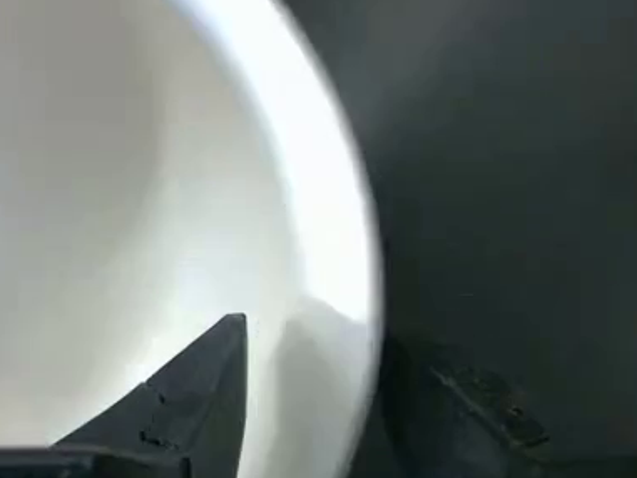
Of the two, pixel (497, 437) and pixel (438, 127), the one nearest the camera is pixel (497, 437).
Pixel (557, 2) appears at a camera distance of 6 in.
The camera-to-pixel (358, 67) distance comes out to 6 in.
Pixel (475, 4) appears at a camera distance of 6 in.
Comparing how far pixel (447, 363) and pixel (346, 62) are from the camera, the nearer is pixel (447, 363).
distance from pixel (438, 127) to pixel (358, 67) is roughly 1 in
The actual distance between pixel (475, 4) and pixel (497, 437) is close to 5 in.
